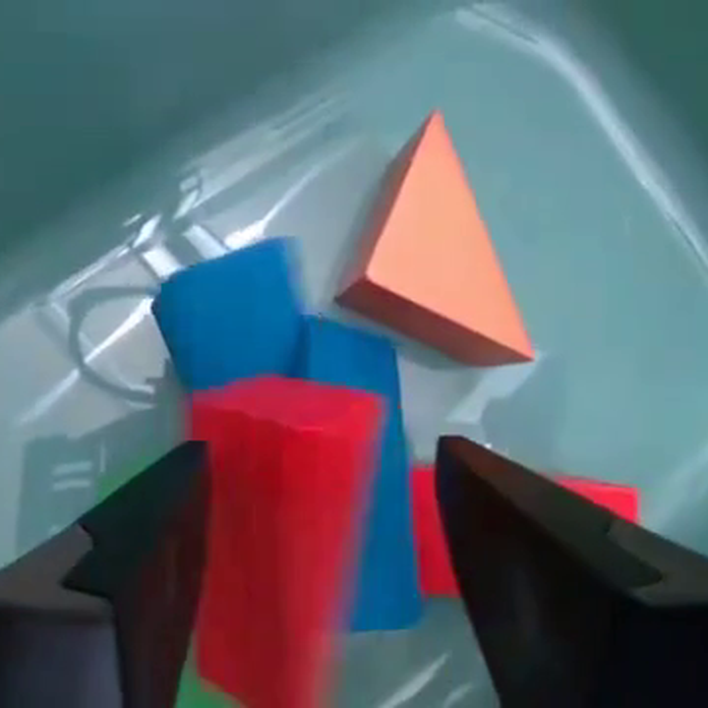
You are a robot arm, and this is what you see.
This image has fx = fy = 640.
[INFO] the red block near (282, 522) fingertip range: 2.0 centimeters
